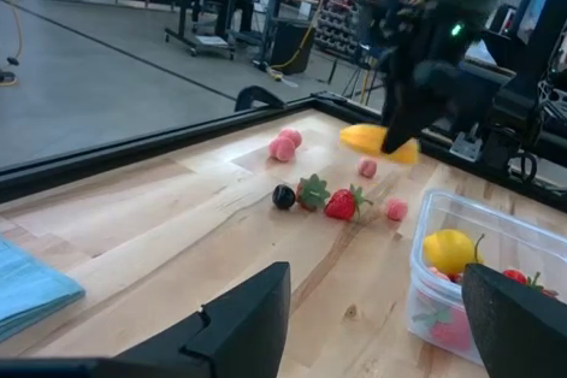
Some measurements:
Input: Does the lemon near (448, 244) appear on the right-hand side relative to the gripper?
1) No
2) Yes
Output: 2
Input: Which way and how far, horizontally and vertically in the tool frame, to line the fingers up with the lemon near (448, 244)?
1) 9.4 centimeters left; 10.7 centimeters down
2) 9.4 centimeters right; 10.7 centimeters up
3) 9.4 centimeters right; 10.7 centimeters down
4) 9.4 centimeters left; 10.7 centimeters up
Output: 3
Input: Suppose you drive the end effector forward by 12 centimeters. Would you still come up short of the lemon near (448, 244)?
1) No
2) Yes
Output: 2
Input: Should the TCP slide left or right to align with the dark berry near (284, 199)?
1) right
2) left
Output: 2
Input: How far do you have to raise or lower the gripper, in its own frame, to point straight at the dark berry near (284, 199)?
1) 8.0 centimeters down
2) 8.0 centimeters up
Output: 1
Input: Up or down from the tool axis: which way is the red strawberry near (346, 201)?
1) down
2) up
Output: 1
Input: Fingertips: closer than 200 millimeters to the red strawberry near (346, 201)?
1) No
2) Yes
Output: 1
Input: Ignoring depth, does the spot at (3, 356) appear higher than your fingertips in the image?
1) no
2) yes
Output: 1
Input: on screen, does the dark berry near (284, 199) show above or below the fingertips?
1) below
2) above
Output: 2
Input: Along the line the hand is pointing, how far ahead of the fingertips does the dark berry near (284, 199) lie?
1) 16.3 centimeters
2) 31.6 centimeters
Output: 2
